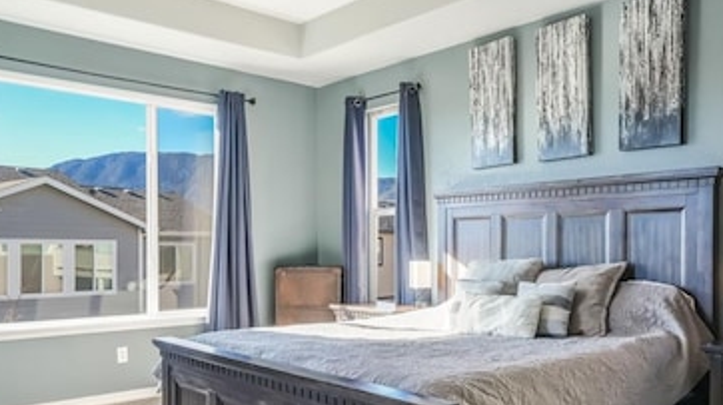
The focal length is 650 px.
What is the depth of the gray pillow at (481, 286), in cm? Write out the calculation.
Endpoints: (455, 286), (506, 288)
Real size ≈ 30.4 cm
Size in pixels = sqrt((506 - 455)^2 + (288 - 286)^2) = 51 px
Distance from the camera = focal length * real size / size in pixels = 650 * 30.4 / 51 = 387.5 cm
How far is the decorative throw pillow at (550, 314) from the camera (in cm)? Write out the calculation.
Endpoints: (517, 294), (575, 294)
Real size ≈ 31.1 cm
Size in pixels = 575 - 517 = 58 px
Distance from the camera = focal length * real size / size in pixels = 650 * 31.1 / 58 = 348.5 cm
